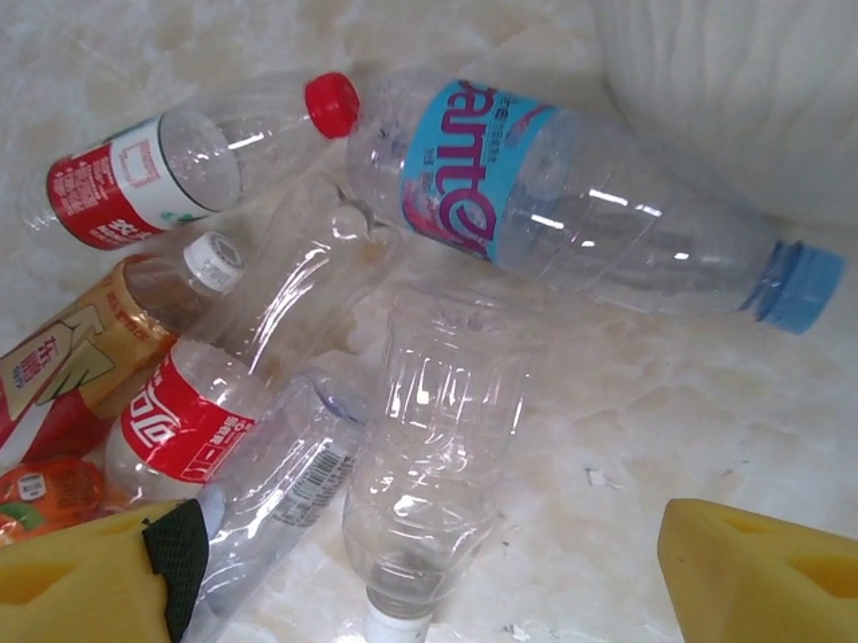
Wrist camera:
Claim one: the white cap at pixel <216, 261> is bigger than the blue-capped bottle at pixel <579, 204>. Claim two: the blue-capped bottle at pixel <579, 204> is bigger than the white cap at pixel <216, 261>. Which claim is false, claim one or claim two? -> Claim one
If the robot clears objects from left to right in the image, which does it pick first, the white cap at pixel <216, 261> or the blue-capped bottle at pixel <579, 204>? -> The white cap
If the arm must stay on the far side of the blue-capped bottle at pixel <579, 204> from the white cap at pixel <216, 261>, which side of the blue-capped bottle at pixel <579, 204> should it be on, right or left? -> Right
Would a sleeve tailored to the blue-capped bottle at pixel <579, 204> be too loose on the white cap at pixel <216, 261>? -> Yes
